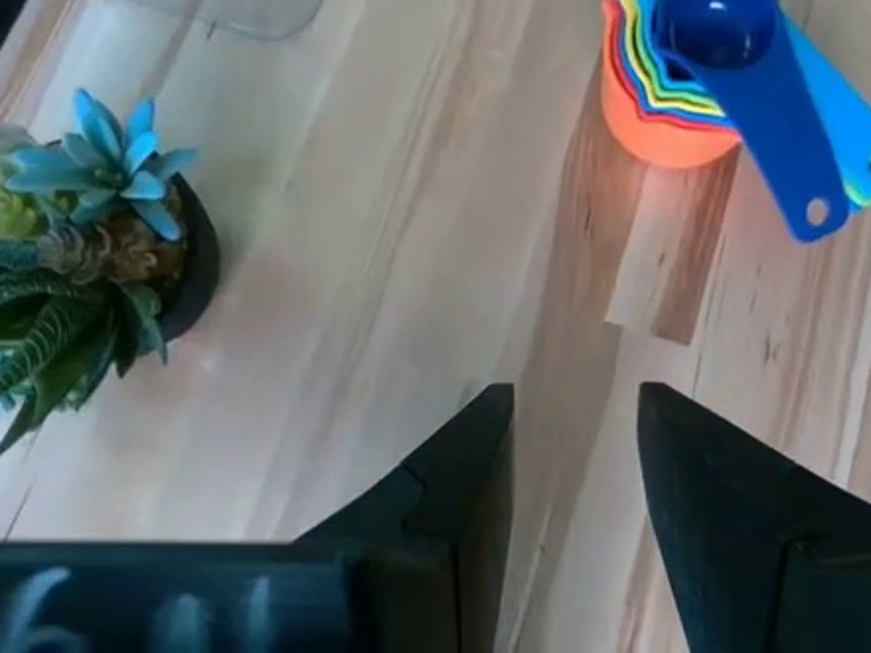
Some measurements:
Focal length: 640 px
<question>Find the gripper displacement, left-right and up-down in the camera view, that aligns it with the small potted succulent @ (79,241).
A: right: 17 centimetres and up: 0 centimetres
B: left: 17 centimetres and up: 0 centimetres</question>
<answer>B</answer>
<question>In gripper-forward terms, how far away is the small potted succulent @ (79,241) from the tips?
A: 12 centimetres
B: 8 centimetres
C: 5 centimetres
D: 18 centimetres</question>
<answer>A</answer>
